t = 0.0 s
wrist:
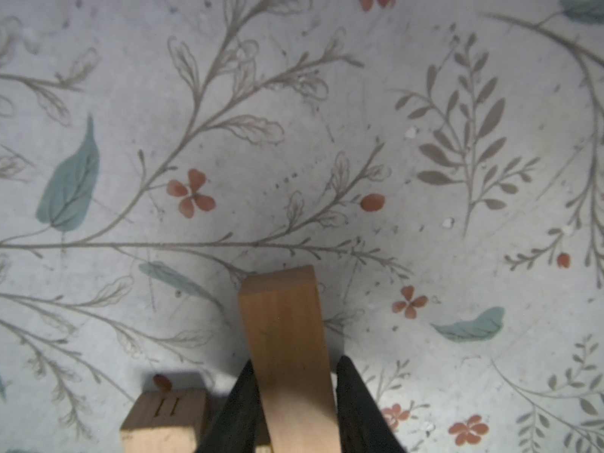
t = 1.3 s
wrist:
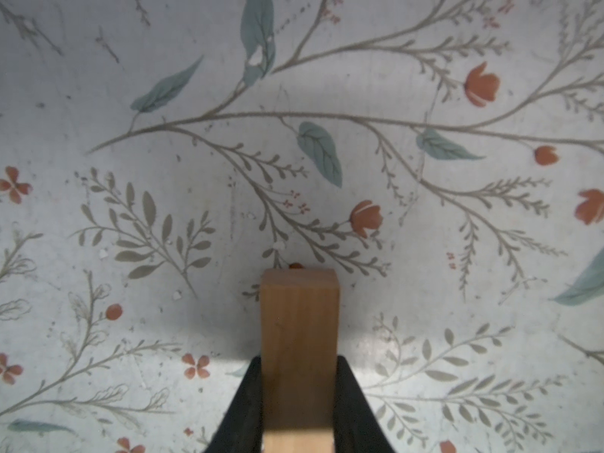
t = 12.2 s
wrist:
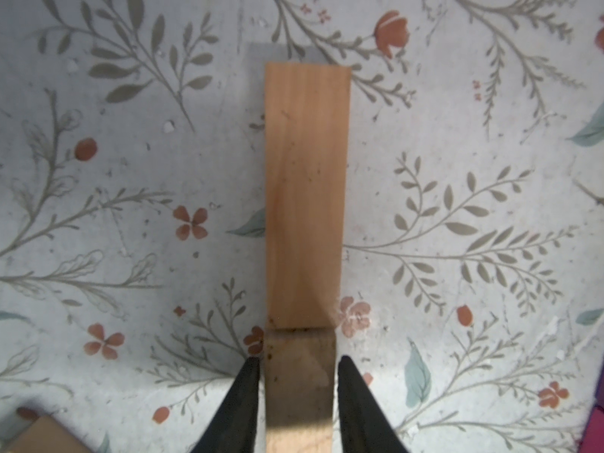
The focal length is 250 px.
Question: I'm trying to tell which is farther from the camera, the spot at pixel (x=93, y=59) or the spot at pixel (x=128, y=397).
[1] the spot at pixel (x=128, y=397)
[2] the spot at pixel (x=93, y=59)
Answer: [1] the spot at pixel (x=128, y=397)

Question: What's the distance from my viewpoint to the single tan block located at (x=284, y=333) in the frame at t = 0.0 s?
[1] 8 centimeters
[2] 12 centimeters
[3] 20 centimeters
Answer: [1] 8 centimeters

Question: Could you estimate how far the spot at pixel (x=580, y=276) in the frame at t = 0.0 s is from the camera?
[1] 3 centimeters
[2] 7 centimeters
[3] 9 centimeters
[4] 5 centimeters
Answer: [3] 9 centimeters

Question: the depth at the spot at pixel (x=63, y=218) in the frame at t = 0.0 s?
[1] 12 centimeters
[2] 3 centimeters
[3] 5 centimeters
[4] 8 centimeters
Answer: [4] 8 centimeters

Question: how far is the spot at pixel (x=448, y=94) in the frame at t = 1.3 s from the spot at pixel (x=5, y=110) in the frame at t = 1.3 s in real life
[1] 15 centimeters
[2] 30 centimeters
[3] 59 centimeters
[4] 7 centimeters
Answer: [1] 15 centimeters

